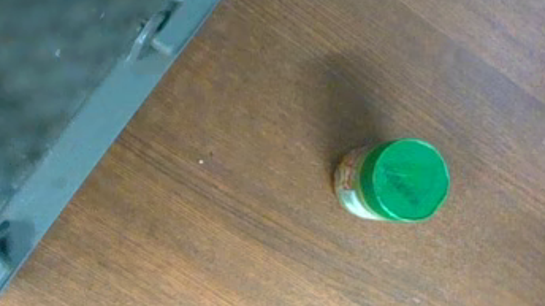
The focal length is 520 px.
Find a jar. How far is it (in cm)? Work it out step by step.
Location: (393, 179)
Opposite edges: (335, 180), (449, 180)
Size in pixels = 449 − 335 = 114 px
True size ≈ 9.4 cm
Depth = focal length × true size ÷ size in pixels = 520 × 9.4 ÷ 114 = 42.9 cm
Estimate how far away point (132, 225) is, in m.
0.46
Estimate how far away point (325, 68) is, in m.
0.49
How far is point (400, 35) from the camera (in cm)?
50.6
